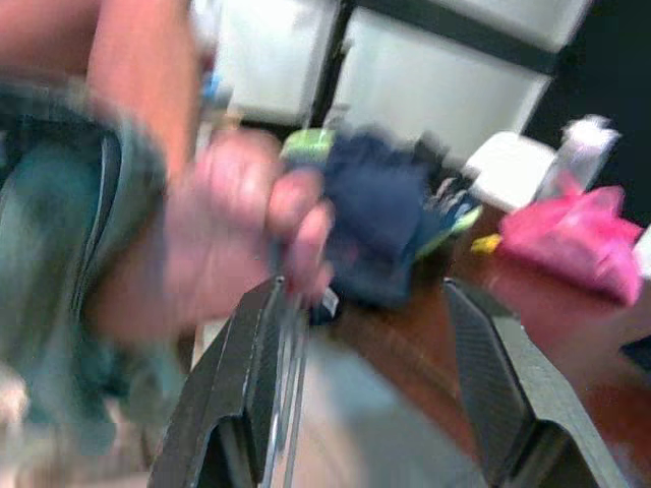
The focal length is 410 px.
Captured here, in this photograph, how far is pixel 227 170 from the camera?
0.549 ft

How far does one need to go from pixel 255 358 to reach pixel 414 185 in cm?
44.1

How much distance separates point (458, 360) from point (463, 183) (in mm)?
534

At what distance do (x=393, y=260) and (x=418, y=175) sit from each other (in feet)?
0.433

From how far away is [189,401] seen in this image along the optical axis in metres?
0.070

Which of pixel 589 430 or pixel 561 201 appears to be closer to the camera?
pixel 589 430

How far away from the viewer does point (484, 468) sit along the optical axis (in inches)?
3.34

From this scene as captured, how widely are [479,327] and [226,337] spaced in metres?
0.054

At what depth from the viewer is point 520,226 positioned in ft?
2.380

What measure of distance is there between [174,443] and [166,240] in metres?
0.157

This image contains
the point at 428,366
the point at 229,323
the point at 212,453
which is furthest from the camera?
the point at 428,366

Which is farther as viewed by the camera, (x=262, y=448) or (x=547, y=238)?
(x=547, y=238)

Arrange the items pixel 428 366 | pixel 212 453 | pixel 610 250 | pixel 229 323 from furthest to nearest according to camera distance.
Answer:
1. pixel 610 250
2. pixel 428 366
3. pixel 229 323
4. pixel 212 453

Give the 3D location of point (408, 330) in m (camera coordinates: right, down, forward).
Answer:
(0.091, 0.102, 0.455)

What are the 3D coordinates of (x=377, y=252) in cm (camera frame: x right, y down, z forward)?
(5.8, 1.5, 45.5)

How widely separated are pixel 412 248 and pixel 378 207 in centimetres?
5.9

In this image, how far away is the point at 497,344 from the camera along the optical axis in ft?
0.268

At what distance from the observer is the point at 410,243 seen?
453mm

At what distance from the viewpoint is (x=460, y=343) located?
10.3 centimetres

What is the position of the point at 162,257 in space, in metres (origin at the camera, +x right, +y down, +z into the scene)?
(-0.084, 0.010, 0.211)

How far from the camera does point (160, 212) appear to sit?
20.6 cm

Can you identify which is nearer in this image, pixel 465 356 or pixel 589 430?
pixel 589 430

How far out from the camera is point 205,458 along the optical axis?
0.202ft
